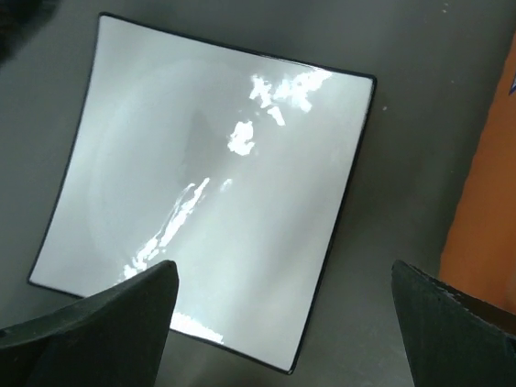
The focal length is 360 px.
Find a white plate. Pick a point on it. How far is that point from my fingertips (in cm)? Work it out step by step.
Where the fingertips would meet: at (284, 268), depth ≈ 14.9 cm
White plate: at (213, 157), depth ≈ 27.0 cm
Forward = object depth - fingertip depth = 27.0 - 14.9 = 12.1 cm
Right of the fingertips ≈ -5.6 cm
Down from the fingertips ≈ -6.7 cm
Straight-line distance = √(forward² + right² + down²) = √(12.1² + (-5.6)² + (-6.7)²) = 14.9 cm
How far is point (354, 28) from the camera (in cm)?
26.9
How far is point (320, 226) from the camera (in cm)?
25.7
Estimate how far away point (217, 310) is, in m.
0.263
